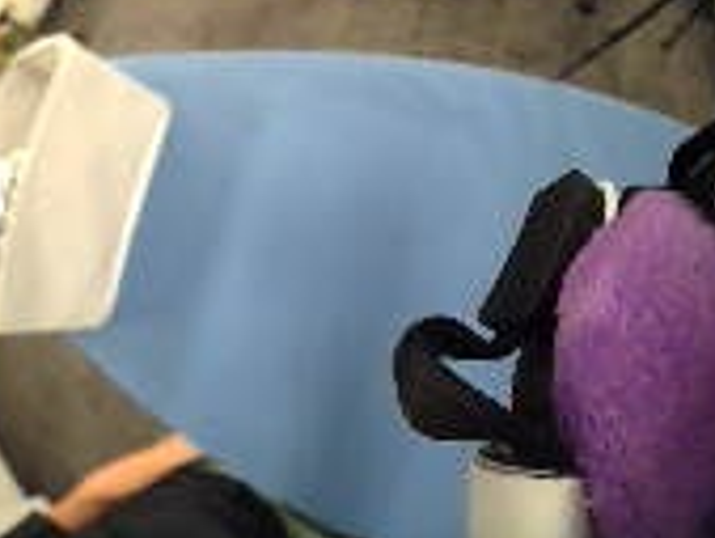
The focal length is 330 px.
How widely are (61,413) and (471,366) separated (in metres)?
1.971

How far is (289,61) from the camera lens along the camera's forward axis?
311 millimetres

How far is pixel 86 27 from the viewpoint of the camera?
122.1 centimetres

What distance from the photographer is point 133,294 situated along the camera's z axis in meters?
0.351

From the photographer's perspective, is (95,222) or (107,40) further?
(107,40)

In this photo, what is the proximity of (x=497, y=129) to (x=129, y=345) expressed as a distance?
1.526 ft

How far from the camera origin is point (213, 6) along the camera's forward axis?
1.103m

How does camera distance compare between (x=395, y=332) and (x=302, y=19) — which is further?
(x=302, y=19)

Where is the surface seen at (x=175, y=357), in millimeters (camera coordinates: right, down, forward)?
(-191, 113, 342)

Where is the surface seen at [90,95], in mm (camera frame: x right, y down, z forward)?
(-265, -169, 225)

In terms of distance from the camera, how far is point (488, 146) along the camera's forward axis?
284 mm

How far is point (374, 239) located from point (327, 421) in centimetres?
17.2

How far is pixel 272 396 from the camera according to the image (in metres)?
0.323

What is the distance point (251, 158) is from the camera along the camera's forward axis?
32.1 cm

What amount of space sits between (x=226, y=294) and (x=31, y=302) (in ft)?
0.741

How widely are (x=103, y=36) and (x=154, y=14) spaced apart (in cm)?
45.5

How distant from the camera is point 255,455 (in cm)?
32.8

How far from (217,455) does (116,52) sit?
6.490 feet

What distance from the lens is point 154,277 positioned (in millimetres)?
345

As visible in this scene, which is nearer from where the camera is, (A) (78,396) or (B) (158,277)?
(B) (158,277)

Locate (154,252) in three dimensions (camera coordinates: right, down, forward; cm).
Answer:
(-23.5, -0.9, 34.5)
